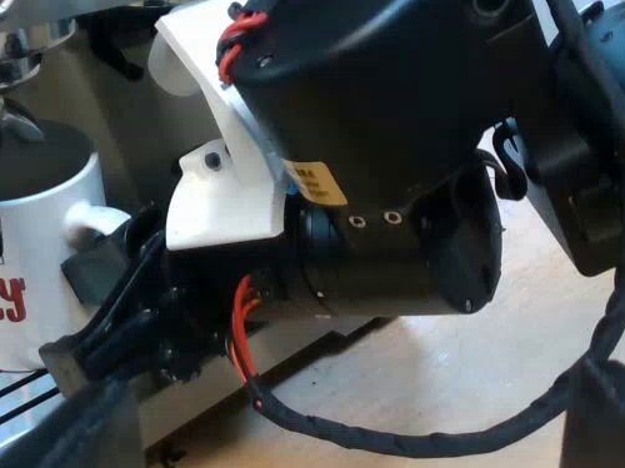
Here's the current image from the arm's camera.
(1) How far is the point at <224, 18> from where the picture was taken? In mm, please. Roughly is fine.
Solution: 241
(2) Give me the depth of the point at <329, 96>. In mm, please. Roughly is fine.
Solution: 186
(3) Need the farther of the point at <468, 89> and the point at <510, 331> from the camera.
Solution: point at <510, 331>
(4) Depth-wise, which is further back, the point at <251, 136> or the point at <221, 417>?
Solution: point at <221, 417>
(5) Can you tell how far the point at <571, 234> is from the camera? In mm, please. Roughly is fine.
Solution: 225
(6) Estimate how far the point at <329, 96> lies from the point at <224, 18> in the physical scene. In mm, please. Roughly is fine.
Solution: 72
